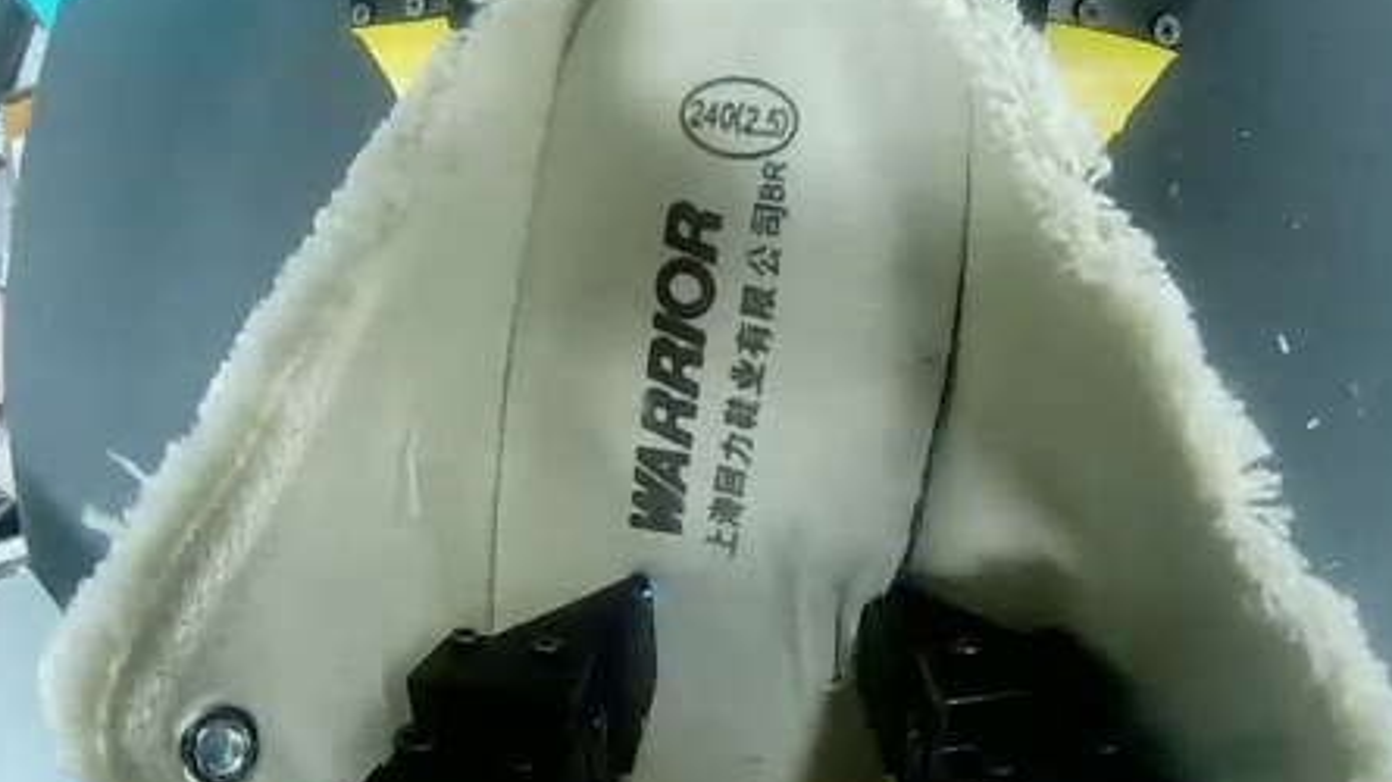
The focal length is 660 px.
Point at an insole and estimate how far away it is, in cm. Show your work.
Pixel: (742, 258)
Edge pixels: (505, 410), (924, 468)
Span in the image = sqrt((924 - 505)^2 + (468 - 410)^2) = 423 px
True span: about 6.5 cm
Distance = focal length * true span / span in the image = 660 * 6.5 / 423 = 10.1 cm
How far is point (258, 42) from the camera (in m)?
0.131
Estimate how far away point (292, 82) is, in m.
0.129
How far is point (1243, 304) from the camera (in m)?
0.101
